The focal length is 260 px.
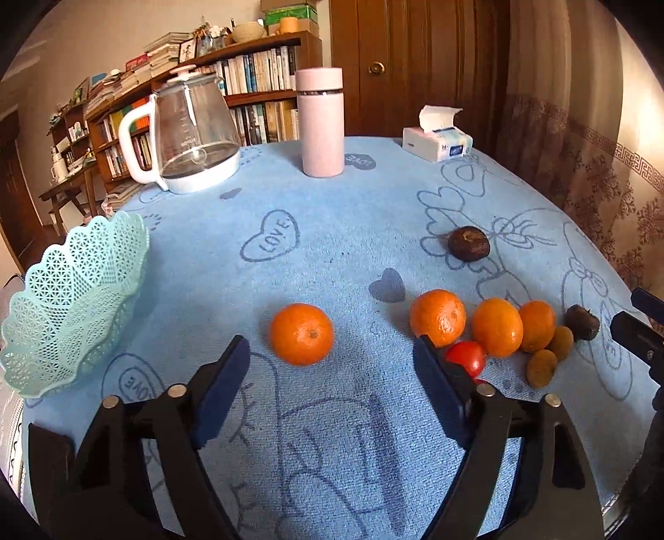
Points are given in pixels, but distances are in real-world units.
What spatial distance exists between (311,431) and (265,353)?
61mm

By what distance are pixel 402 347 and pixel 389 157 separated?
1.172 ft

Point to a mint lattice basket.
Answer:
(74,307)

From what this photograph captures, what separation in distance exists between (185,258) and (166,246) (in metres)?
0.042

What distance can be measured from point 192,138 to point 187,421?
1.250 feet

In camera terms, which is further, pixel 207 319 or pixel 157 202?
pixel 157 202

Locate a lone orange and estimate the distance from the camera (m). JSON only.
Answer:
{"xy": [301, 333], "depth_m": 0.140}

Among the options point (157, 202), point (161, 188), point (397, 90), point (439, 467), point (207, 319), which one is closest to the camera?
point (439, 467)

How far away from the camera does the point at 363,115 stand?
103.0 centimetres

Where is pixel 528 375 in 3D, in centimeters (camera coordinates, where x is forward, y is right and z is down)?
(12.7, 13.9, 7.2)

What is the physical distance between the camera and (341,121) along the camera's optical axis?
312 mm

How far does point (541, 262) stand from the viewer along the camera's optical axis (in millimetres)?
216

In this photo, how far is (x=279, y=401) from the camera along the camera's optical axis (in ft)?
0.448

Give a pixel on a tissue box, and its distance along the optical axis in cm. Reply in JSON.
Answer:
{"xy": [437, 141], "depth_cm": 37.8}

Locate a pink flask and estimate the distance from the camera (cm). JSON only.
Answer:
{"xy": [321, 124], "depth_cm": 30.0}

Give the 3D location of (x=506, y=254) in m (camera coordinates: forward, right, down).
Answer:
(0.226, 0.190, -0.019)

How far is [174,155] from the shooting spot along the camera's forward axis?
12.07 inches

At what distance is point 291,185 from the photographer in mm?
331

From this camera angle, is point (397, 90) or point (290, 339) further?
point (397, 90)

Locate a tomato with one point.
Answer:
(465, 358)

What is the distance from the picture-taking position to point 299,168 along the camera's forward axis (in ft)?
1.243

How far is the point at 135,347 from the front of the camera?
0.156 meters

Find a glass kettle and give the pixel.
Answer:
(194, 133)
